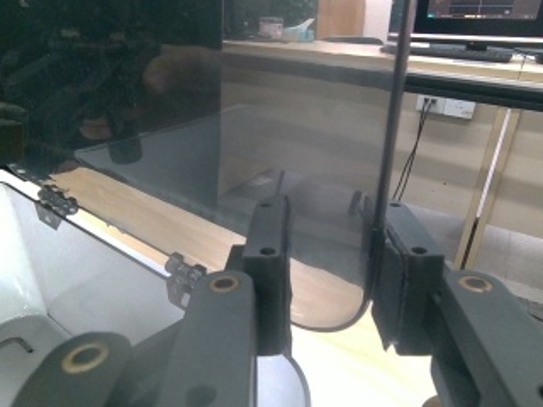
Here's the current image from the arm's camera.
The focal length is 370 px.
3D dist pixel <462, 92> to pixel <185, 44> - 811mm
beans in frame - nope
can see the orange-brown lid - nope
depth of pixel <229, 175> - 120mm
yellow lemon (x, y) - no yellow lemon visible
